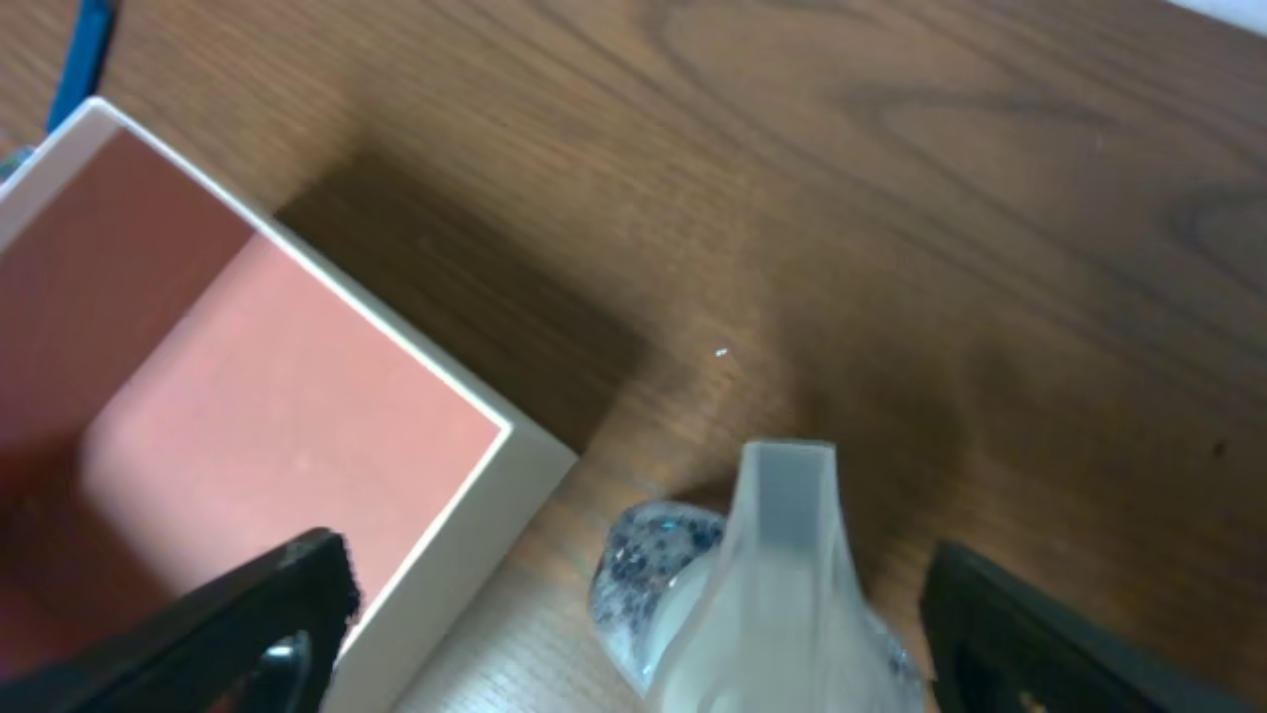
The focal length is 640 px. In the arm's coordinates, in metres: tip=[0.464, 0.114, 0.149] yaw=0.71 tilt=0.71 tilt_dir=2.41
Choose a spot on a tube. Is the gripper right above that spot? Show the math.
Tube: pixel (782, 555)
Going straight down, the gripper lands at: (654, 571)
Offset right in the image ~ 0.023 m
Offset up in the image ~ 0.005 m
Image right, in the arm's axes = (cos(yaw), sin(yaw)) = (cos(0.71), sin(0.71)) = (0.758, 0.652)
Image up, in the arm's axes = (-sin(yaw), cos(yaw)) = (-0.652, 0.758)
Move = offset right * image right + offset up * image up = 0.023 * (0.758, 0.652) + 0.005 * (-0.652, 0.758) = (0.014, 0.019) m
New position = tip + move = (0.464, 0.114) + (0.014, 0.019) = (0.478, 0.133) m
Length of the move = sqrt(0.014**2 + 0.019**2) = 0.024 m
Lined up (within 0.02 m)? 0.024 >= 0.02, so no
